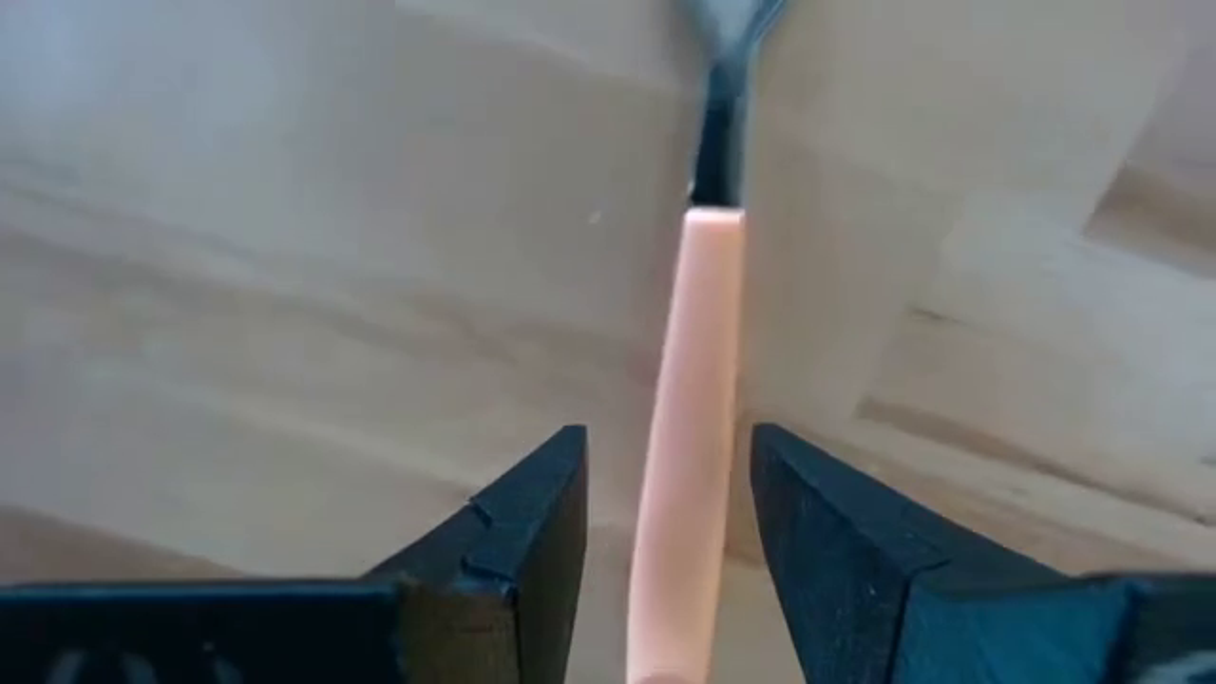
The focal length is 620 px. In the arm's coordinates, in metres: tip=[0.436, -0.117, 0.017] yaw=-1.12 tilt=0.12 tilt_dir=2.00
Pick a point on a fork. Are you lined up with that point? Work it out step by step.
Fork: at (688, 437)
Where the gripper would land: (682, 409)
Offset right in the picture ~ 0.001 m
Offset up in the picture ~ -0.006 m
Picture right, in the arm's axes = (cos(yaw), sin(yaw)) = (cos(-1.12), sin(-1.12)) = (0.436, -0.900)
Picture up, in the arm's axes = (-sin(yaw), cos(yaw)) = (0.900, 0.436)
Move = offset right * picture right + offset up * picture up = 0.001 * (0.436, -0.900) + (-0.006) * (0.900, 0.436) = (-0.005, -0.004) m
Goal = tip + move = (0.436, -0.117) + (-0.005, -0.004) = (0.431, -0.121) m
Distance to move = sqrt((-0.005)**2 + (-0.004)**2) = 0.006 m
Lined up (within 0.02 m)? 0.006 < 0.02, so yes
